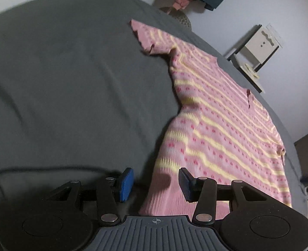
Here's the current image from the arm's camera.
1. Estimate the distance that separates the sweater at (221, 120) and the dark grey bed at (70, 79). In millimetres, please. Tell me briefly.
Roughly 286 millimeters.
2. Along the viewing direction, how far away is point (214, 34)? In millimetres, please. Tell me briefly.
Somewhere near 1486 millimeters.
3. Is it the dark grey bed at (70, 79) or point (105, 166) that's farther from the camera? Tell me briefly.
The more distant is the dark grey bed at (70, 79).
